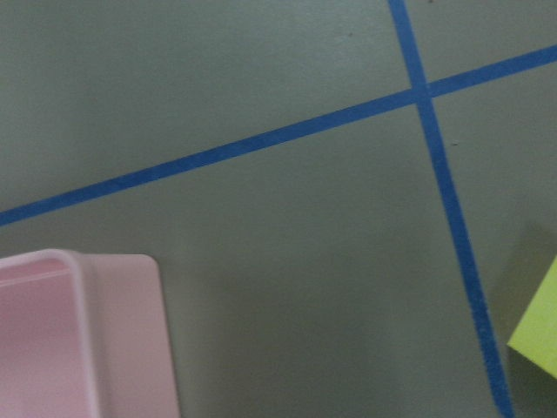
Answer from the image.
(1) Estimate the distance from the camera to point (147,306).
Options: 255 millimetres | 413 millimetres
Solution: 255 millimetres
(2) Estimate the distance from the camera to point (171,115).
Options: 278 millimetres | 176 millimetres
Solution: 278 millimetres
(3) Estimate the distance from the camera to point (496,97).
Options: 156 millimetres | 59 millimetres | 255 millimetres | 96 millimetres
Solution: 255 millimetres
(4) Estimate the distance from the camera to point (41,294).
Options: 173 millimetres | 106 millimetres | 280 millimetres | 454 millimetres
Solution: 280 millimetres
(5) Estimate the distance from the camera to point (506,226).
Options: 121 millimetres | 58 millimetres | 251 millimetres | 28 millimetres
Solution: 251 millimetres
(6) Estimate the distance from the camera to point (168,306).
Options: 273 millimetres | 1227 millimetres | 579 millimetres
Solution: 273 millimetres
(7) What's the distance from my viewpoint to point (457,404)?
Options: 251 millimetres | 143 millimetres
Solution: 251 millimetres
